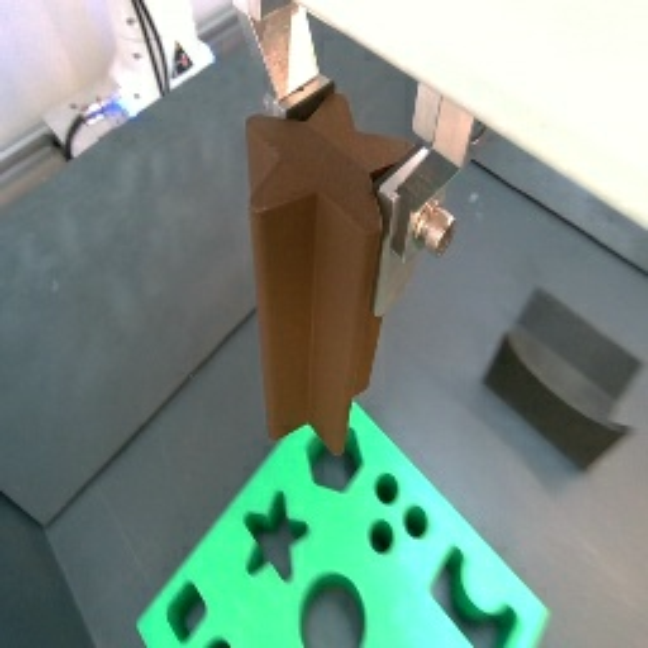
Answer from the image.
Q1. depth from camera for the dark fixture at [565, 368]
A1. around 0.440 meters

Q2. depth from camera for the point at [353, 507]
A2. around 0.349 meters

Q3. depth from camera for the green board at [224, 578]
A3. around 0.327 meters

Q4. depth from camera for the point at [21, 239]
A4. around 0.367 meters

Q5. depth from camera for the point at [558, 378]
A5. around 0.434 meters

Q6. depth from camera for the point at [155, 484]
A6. around 0.413 meters

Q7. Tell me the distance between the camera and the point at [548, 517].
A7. around 0.385 meters

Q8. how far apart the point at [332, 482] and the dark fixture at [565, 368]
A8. around 0.278 meters

